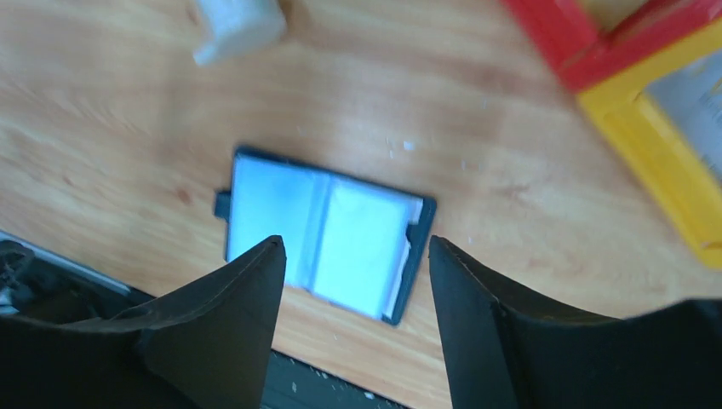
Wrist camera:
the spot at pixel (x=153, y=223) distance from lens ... 33.0 cm
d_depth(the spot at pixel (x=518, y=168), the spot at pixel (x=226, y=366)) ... 14.9 cm
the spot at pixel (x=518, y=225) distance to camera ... 24.4 cm
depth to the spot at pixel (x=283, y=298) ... 31.4 cm
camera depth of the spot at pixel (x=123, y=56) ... 29.2 cm
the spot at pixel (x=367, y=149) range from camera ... 25.8 cm
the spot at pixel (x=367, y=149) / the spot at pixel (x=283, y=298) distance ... 14.9 cm
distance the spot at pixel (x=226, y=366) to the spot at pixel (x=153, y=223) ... 29.0 cm
